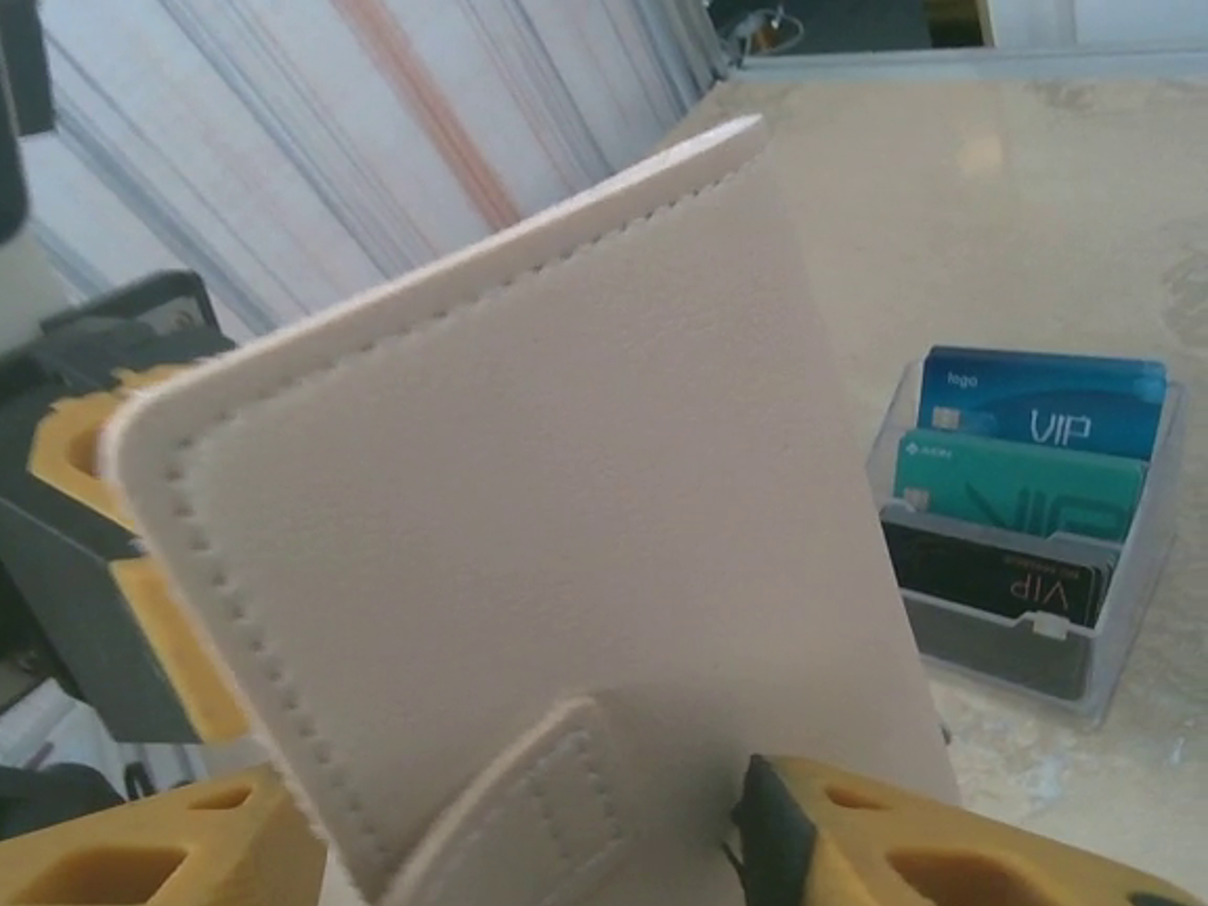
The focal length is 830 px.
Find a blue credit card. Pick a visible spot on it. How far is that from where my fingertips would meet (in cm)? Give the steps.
Where the fingertips would meet: pixel (538, 796), depth ≈ 9.4 cm
Blue credit card: pixel (1079, 403), depth ≈ 31.8 cm
Ahead = object depth - fingertip depth = 31.8 - 9.4 = 22.4 cm
Right of the fingertips ≈ 21.2 cm
Down from the fingertips ≈ -7.1 cm
Distance = sqrt(ahead^2 + right^2 + down^2) = sqrt(22.4^2 + 21.2^2 + (-7.1)^2) = 31.6 cm
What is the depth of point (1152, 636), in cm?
31.4
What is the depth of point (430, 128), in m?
0.702
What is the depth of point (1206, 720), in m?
0.290
